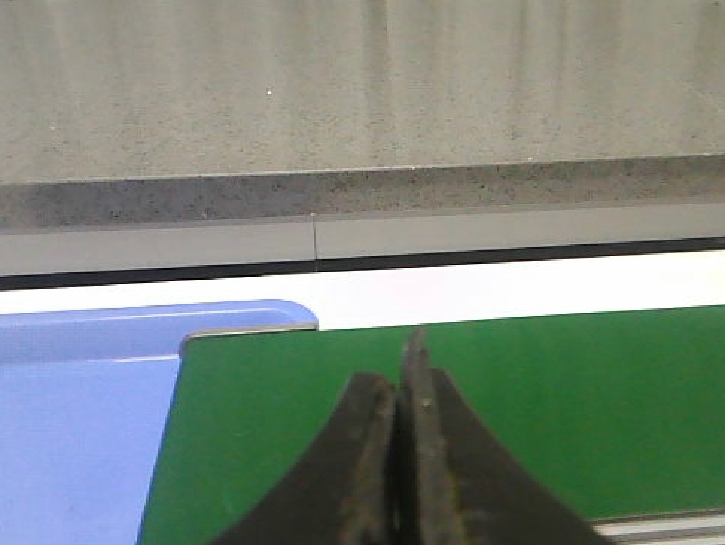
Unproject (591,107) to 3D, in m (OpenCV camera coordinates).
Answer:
(0.214, -0.153, 0.669)

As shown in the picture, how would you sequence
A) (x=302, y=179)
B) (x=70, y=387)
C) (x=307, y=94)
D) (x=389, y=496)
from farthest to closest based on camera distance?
1. (x=307, y=94)
2. (x=302, y=179)
3. (x=70, y=387)
4. (x=389, y=496)

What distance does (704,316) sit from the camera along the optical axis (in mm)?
433

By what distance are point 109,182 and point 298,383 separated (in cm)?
25.8

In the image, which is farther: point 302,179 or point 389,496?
point 302,179

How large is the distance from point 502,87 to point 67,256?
436mm

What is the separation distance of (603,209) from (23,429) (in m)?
0.454

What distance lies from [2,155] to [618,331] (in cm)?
49.0

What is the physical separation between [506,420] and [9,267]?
0.433 metres

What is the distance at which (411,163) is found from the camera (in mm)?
575

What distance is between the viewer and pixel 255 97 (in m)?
0.715

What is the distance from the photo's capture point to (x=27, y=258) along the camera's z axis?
1.965 ft

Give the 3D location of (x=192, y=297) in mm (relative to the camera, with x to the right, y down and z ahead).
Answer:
(-135, 19, 590)

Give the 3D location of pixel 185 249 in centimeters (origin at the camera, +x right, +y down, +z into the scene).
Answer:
(-14.4, -1.9, 60.3)

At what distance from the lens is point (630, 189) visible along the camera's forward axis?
1.924 ft

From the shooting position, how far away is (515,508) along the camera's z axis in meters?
0.073

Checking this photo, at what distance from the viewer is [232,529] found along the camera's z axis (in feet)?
0.238

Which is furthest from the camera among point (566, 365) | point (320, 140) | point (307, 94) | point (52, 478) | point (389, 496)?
point (307, 94)

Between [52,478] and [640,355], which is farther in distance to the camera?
[52,478]

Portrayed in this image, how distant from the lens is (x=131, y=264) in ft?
1.997

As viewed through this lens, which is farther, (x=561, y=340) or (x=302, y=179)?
(x=302, y=179)

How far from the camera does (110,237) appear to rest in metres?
0.592

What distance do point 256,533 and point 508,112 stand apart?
0.637 metres
